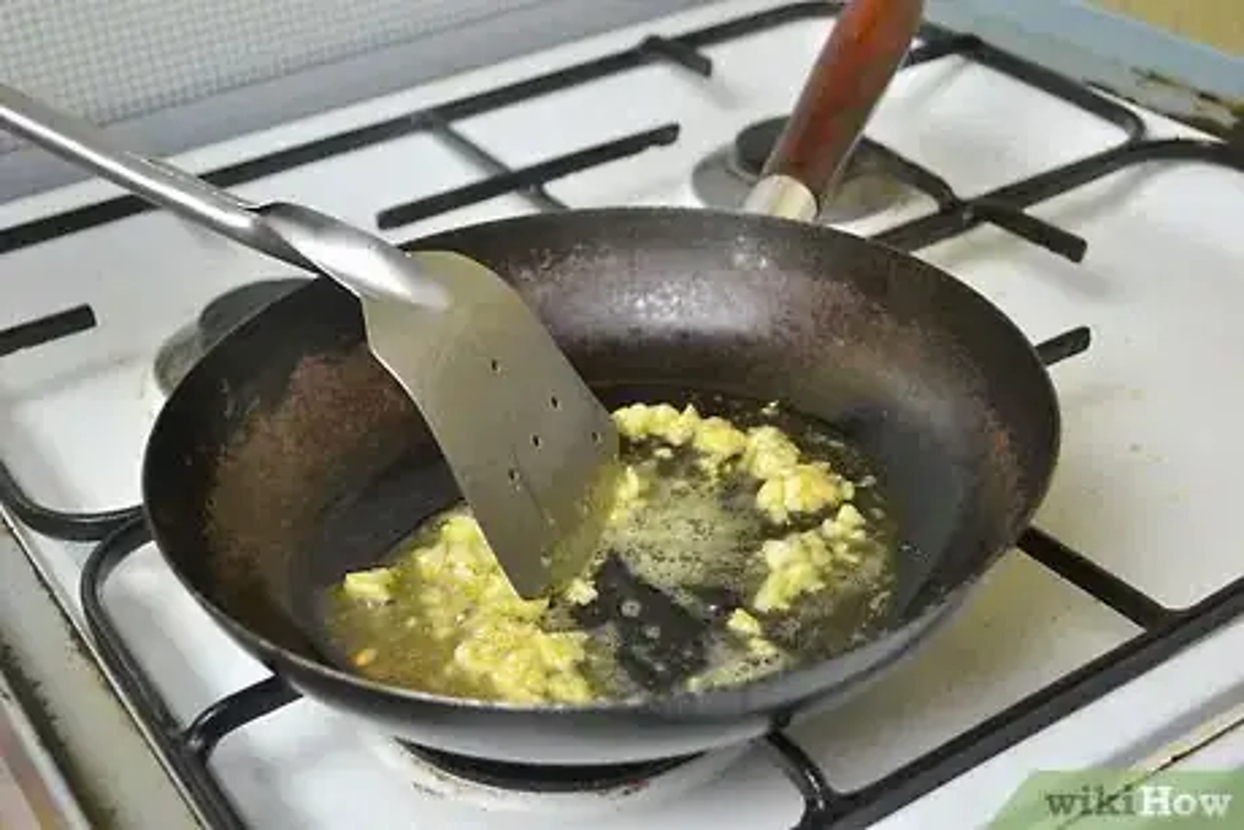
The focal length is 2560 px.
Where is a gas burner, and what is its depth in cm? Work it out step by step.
Position in the image: (553, 779)
Edges: (382, 755), (723, 771)
Size in the image = sqrt((723 - 382)**2 + (771 - 755)**2) = 341 px
Physical size ~ 9.1 cm
Depth = focal length * physical size / size in the image = 2560 * 9.1 / 341 = 68.3 cm
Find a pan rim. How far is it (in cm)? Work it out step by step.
Position in the image: (669, 701)
Edges: (198, 596), (1058, 450)
Size in the image = sqrt((1058 - 198)**2 + (596 - 450)**2) = 872 px
Physical size ~ 21.5 cm
Depth = focal length * physical size / size in the image = 2560 * 21.5 / 872 = 63.1 cm
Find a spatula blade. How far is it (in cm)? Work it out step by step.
Position in the image: (504, 420)
Edges: (417, 255), (582, 569)
Size in the image = sqrt((582 - 417)**2 + (569 - 255)**2) = 355 px
Physical size ~ 10.5 cm
Depth = focal length * physical size / size in the image = 2560 * 10.5 / 355 = 75.7 cm
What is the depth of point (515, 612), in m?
0.728
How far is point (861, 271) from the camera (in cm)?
81.9
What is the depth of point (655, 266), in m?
0.846
